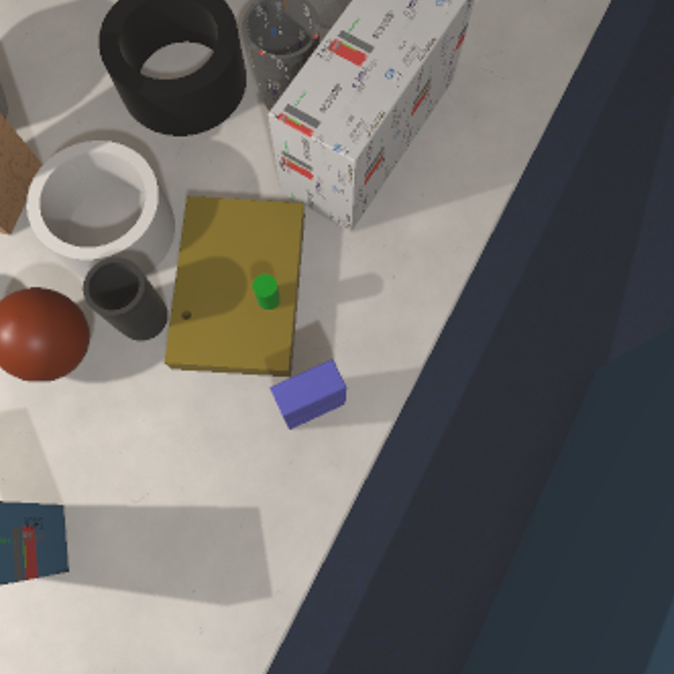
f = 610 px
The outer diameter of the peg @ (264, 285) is 1.7 cm.
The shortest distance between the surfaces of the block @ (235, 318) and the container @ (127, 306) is 0.7 cm.
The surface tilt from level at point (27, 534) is 90 deg.
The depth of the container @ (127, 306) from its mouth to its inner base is 5.7 cm.
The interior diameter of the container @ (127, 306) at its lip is 3.4 cm.
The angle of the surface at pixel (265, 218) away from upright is 90 deg.
